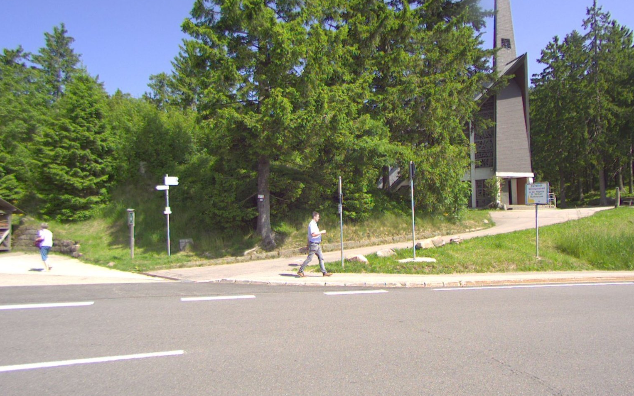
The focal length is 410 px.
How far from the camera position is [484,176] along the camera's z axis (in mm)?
35644

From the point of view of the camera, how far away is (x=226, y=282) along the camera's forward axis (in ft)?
33.5

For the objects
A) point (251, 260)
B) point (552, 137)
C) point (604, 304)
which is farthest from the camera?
point (552, 137)

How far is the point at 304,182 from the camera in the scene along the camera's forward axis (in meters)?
18.2

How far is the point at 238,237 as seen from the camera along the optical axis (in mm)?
17558

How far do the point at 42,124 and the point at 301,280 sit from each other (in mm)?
22963

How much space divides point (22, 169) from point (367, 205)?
21.5 m

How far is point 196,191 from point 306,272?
10014mm

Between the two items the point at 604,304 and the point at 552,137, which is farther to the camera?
the point at 552,137

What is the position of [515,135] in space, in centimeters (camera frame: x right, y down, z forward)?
(1814, -549, 3743)

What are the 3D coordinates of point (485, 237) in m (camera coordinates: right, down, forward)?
(6.85, 1.54, 16.50)

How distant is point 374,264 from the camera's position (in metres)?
13.0

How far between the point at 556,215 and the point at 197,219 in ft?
68.4

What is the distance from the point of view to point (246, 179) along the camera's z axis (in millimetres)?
22012

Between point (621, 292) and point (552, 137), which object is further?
point (552, 137)

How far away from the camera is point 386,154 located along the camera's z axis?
20061mm

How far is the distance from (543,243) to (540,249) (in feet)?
5.42

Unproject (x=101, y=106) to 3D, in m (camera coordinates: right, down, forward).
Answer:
(-13.02, -5.33, 25.09)

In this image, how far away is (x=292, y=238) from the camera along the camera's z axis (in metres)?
17.6

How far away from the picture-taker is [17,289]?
8750mm

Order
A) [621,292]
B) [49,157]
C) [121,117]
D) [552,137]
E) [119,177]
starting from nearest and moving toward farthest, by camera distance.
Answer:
1. [621,292]
2. [49,157]
3. [119,177]
4. [121,117]
5. [552,137]

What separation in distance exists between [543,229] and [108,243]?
66.4 ft

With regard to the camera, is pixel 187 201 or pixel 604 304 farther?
pixel 187 201
